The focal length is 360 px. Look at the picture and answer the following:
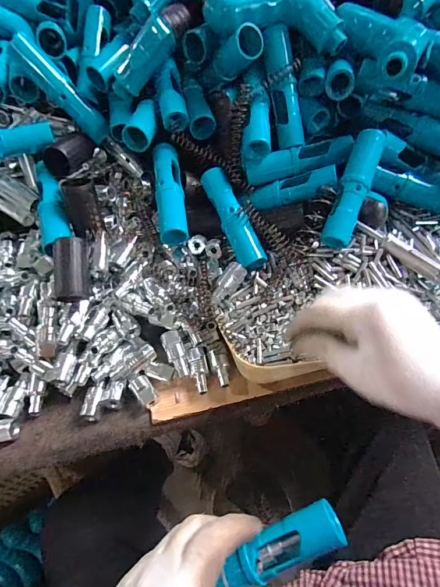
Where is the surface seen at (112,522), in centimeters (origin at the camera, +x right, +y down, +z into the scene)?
(-21.7, 46.5, 69.0)

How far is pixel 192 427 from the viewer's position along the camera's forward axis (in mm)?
920

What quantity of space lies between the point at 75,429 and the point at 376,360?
309 millimetres

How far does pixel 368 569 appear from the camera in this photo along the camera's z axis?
0.386 m

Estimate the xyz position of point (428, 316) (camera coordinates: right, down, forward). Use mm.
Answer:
(156, 18, 262)

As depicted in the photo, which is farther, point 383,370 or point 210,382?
point 210,382

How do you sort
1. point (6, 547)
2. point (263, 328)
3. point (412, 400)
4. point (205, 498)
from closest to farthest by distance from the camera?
point (412, 400), point (263, 328), point (6, 547), point (205, 498)

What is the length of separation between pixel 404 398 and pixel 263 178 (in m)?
0.286

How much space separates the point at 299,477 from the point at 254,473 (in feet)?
0.378

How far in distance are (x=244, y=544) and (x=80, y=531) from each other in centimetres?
59.1

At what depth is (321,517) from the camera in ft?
0.724

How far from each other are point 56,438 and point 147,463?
0.420 metres

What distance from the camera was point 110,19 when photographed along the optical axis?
1.706ft

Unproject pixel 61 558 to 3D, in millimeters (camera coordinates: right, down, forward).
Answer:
(-295, 495, 631)

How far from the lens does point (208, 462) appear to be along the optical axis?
89.7 centimetres

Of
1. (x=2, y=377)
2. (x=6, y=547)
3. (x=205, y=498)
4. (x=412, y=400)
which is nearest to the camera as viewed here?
(x=412, y=400)

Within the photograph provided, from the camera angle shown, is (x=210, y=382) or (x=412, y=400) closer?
(x=412, y=400)

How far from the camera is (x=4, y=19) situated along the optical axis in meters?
0.509

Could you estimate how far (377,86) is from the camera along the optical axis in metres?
0.415

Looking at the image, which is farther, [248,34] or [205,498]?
[205,498]

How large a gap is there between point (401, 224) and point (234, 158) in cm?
20.8

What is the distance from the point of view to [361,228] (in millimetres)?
394

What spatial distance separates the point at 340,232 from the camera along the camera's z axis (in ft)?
1.227
